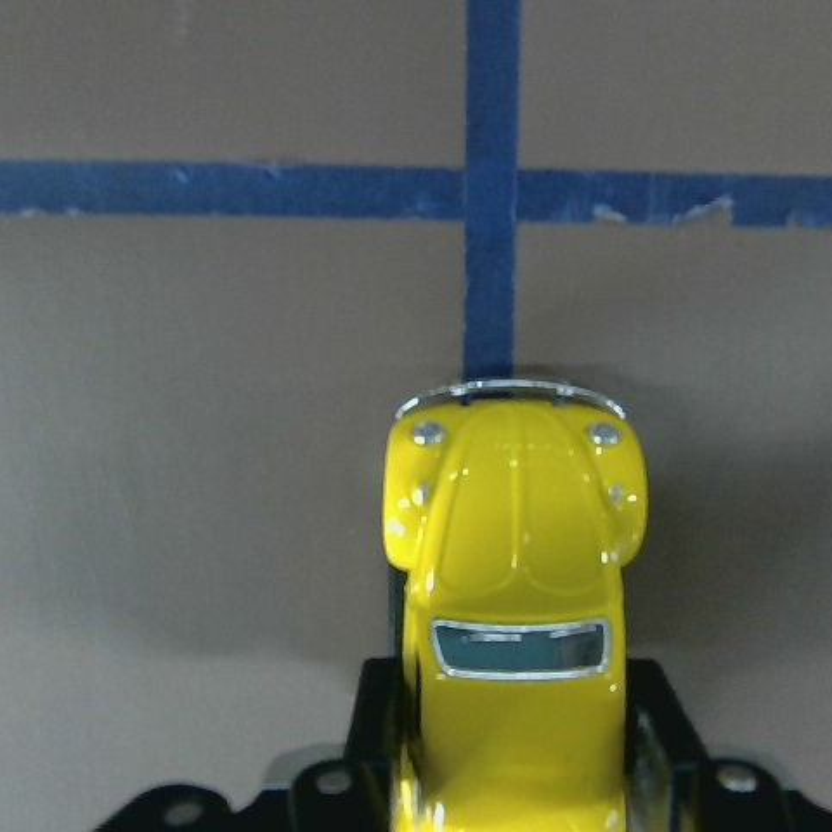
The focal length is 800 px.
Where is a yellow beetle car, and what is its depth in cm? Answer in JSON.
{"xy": [513, 475], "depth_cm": 13.8}
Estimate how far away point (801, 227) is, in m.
0.16
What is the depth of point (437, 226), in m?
0.15
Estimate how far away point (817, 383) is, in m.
0.16
